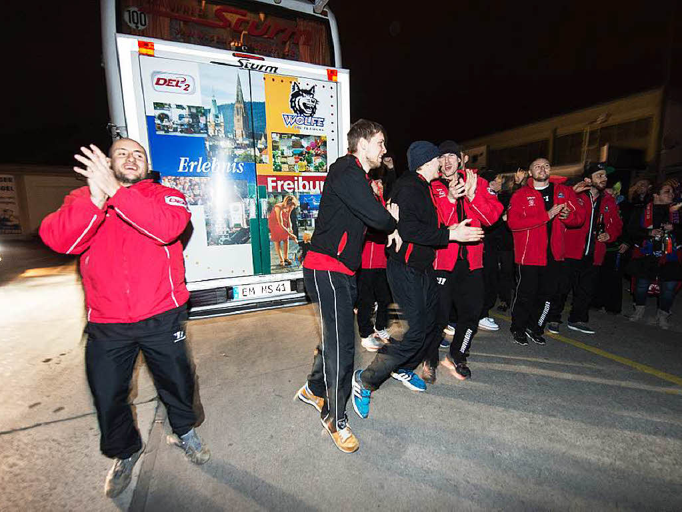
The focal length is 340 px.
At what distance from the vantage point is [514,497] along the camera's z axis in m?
2.03

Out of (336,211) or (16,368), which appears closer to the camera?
(336,211)

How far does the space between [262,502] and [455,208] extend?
2.76 metres

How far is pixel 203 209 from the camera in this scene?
137 inches

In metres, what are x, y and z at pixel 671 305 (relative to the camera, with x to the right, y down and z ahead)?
(4.72, 0.71, 4.89)

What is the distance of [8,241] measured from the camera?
68.4 feet

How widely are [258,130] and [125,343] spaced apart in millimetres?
2484

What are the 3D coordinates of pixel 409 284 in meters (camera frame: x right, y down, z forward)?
(0.54, 0.23, 2.71)

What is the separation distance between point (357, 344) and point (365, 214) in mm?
2598

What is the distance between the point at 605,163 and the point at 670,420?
3.58 meters

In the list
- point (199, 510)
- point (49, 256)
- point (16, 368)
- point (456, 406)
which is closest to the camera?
point (199, 510)

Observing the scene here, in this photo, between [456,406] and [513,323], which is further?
[513,323]

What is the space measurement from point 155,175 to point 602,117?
2063 centimetres

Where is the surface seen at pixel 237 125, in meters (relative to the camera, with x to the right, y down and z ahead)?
(-1.08, -1.36, 3.55)

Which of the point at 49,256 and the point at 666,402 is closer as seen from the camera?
the point at 666,402

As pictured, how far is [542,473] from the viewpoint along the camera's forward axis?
2.21 metres

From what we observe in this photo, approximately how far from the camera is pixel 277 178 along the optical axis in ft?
12.3

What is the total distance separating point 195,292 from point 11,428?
172cm

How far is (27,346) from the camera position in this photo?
4.48 metres

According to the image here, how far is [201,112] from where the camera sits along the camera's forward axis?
3.39 m

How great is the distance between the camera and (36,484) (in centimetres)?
219

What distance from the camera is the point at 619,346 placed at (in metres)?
4.15

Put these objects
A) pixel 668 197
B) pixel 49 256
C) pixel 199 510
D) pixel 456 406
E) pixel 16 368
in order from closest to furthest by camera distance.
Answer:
pixel 199 510 → pixel 456 406 → pixel 16 368 → pixel 668 197 → pixel 49 256
